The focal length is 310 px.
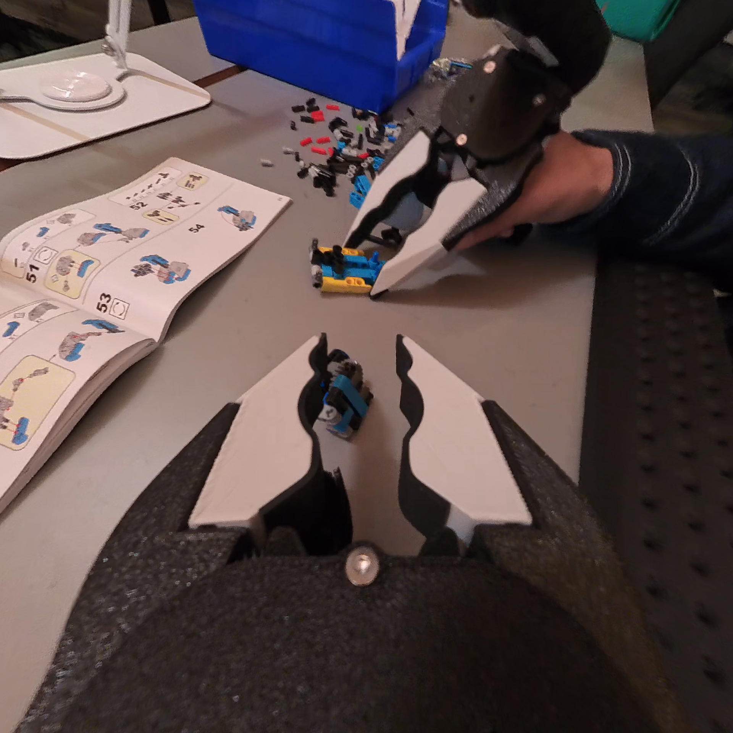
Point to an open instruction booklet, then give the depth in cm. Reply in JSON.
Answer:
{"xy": [118, 257], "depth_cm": 21.0}

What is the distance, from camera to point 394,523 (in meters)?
0.165

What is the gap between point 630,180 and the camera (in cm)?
24.7

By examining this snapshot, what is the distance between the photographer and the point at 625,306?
25.5 centimetres

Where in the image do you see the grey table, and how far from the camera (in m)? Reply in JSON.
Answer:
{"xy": [475, 357], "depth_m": 0.229}

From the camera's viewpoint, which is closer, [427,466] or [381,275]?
[427,466]

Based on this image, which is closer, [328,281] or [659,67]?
[328,281]

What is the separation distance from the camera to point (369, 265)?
0.817ft

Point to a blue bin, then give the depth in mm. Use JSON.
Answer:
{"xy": [325, 43], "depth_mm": 365}

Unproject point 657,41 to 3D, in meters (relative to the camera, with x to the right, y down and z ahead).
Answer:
(0.760, -0.848, 0.803)

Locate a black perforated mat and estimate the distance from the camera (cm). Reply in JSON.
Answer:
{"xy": [654, 397], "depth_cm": 20.7}

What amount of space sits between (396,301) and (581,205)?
0.171 meters

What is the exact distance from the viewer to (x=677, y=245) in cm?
27.2

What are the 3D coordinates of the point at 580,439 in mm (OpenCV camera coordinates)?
(144, 49, 207)

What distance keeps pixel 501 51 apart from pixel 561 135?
7.4 cm

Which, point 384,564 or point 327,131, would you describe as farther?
point 327,131

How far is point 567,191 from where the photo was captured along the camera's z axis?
235 mm

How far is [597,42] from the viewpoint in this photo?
0.162 m

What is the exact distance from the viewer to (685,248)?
27.3 cm

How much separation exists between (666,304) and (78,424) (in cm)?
42.9
